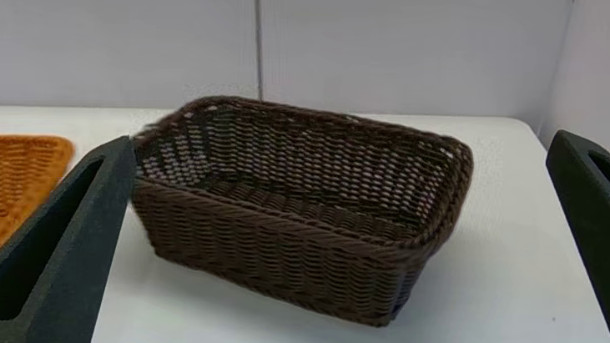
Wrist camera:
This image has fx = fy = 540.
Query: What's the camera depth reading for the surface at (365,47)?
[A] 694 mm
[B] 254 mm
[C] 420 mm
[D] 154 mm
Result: A
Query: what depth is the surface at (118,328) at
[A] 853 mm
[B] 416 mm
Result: B
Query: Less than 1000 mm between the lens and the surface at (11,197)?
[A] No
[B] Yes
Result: B
